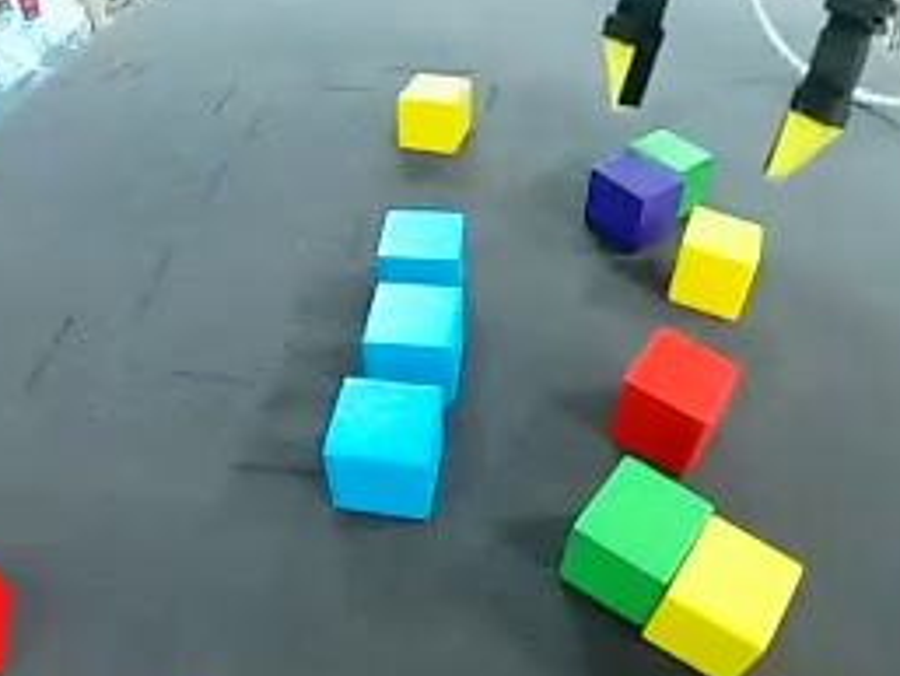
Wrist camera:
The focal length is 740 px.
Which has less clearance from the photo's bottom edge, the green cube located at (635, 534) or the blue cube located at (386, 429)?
the green cube
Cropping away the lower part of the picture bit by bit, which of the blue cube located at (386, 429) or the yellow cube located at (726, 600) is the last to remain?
the blue cube
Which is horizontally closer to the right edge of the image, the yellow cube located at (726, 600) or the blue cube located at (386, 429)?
the yellow cube
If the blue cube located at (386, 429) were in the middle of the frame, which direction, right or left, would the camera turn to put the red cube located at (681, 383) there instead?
right
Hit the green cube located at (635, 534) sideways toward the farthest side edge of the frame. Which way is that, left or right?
left
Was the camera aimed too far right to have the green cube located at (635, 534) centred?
no
